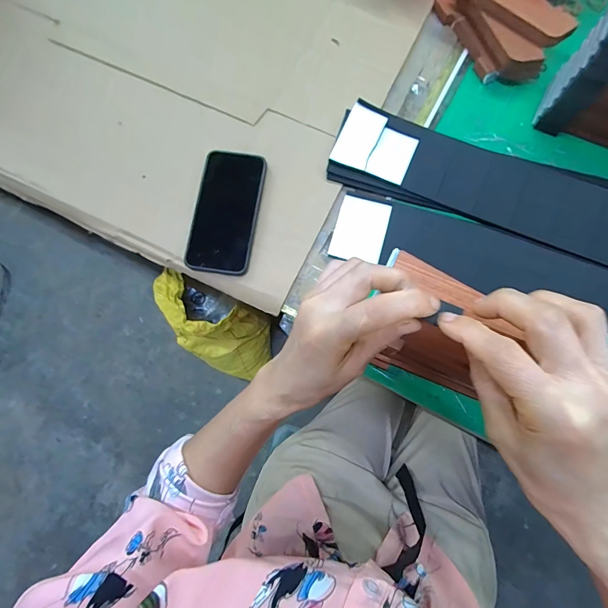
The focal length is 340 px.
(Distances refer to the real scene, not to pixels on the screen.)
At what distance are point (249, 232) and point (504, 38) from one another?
43.1 centimetres

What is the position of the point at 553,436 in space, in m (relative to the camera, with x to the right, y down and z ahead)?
(0.111, 0.059, 0.145)

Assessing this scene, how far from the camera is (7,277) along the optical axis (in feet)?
4.055

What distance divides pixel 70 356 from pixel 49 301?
0.211 meters

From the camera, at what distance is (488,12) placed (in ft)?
1.504

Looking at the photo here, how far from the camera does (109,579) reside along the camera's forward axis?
0.688 ft

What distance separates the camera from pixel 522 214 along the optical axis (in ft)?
1.382

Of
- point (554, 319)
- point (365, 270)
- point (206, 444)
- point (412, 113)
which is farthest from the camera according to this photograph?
point (412, 113)

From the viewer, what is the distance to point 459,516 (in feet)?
1.492

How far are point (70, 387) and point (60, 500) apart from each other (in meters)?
0.321

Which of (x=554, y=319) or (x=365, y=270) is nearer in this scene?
(x=554, y=319)

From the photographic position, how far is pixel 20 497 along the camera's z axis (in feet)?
3.416

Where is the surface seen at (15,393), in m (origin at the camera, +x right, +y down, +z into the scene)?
(-0.899, 0.282, 1.105)

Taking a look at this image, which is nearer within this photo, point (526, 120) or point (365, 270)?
point (365, 270)

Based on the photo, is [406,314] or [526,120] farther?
[526,120]

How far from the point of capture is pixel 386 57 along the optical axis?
509 millimetres

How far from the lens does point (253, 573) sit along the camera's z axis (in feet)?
0.692

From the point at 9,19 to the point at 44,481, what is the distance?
1.131 metres

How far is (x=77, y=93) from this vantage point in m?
0.590

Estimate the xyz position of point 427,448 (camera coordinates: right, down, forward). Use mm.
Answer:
(203, 237, 542)

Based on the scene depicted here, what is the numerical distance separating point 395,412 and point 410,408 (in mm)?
66

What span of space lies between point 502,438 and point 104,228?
49.2 cm

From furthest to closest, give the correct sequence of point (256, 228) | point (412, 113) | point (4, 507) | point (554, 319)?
point (4, 507)
point (412, 113)
point (256, 228)
point (554, 319)
